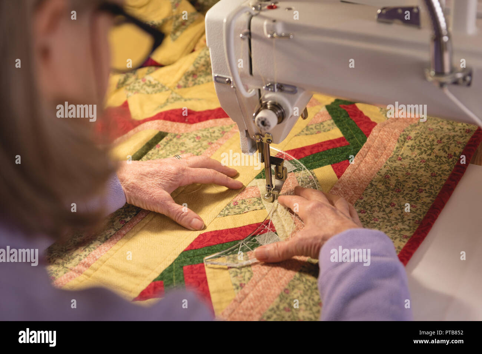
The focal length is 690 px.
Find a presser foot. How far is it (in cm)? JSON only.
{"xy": [268, 164], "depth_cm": 80.5}
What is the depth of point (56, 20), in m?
0.55
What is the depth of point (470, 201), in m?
0.83
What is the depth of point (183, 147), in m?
0.99
